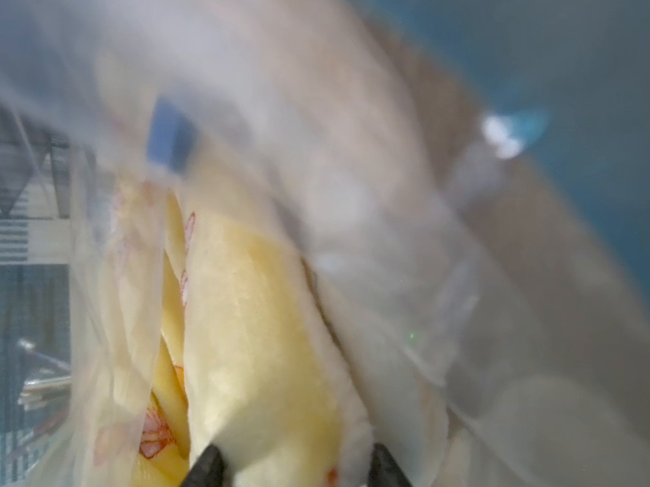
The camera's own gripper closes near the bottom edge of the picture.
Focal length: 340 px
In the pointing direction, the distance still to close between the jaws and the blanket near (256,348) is 0.9 centimeters.
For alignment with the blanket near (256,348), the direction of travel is left.
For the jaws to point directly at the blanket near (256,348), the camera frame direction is up.
